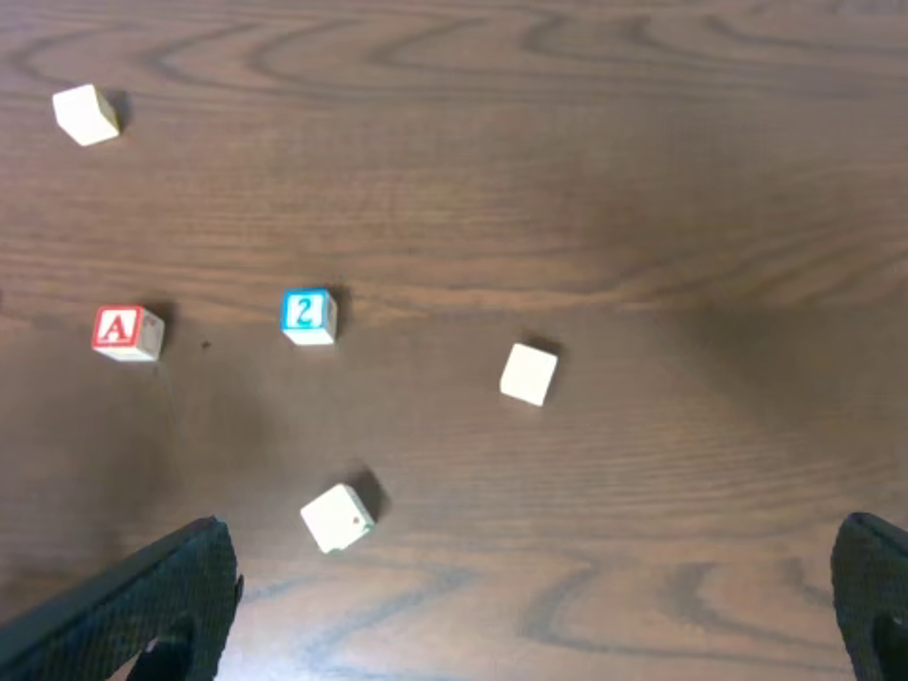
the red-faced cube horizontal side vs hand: left
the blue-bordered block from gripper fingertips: 363 mm
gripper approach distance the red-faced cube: 306 mm
